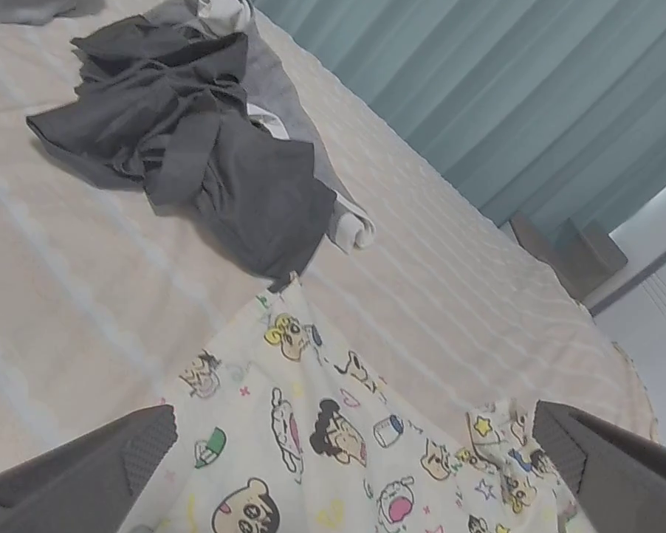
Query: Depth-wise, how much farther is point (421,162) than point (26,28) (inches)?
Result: By about 29.0 inches.
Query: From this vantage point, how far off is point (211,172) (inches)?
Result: 12.9 inches or so.
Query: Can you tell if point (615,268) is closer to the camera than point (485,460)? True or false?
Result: false
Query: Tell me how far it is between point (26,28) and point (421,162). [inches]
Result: My estimate is 38.5 inches.
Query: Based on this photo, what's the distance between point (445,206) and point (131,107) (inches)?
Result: My estimate is 31.8 inches.
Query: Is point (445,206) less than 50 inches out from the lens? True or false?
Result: true
